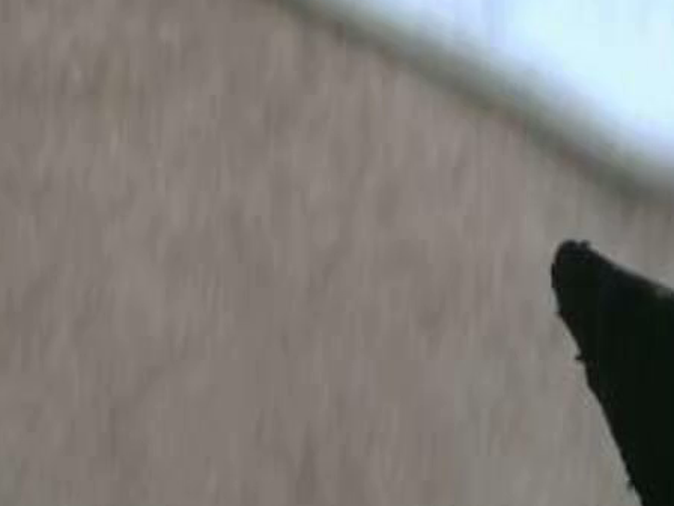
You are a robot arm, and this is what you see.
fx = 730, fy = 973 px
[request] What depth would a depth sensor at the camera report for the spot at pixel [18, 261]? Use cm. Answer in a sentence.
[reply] The estimated depth of the spot at pixel [18, 261] from the camera is 24.2 cm.
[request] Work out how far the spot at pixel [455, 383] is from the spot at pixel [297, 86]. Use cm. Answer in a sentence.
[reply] Between the spot at pixel [455, 383] and the spot at pixel [297, 86], the distance is 10.5 cm.
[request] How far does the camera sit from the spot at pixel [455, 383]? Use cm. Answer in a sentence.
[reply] The spot at pixel [455, 383] appears at a camera distance of 27.5 cm.
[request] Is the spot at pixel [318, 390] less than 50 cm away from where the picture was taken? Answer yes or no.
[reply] Yes
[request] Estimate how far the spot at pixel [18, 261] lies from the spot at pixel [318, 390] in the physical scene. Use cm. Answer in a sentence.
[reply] A string stretched from the spot at pixel [318, 390] to the spot at pixel [18, 261] would measure 11.2 cm.
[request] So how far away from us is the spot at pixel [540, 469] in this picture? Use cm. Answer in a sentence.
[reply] Measured from the camera, the spot at pixel [540, 469] is 27.4 cm away.
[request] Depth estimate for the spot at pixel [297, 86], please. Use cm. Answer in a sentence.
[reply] From the viewpoint of this photo, the spot at pixel [297, 86] is 29.4 cm away.
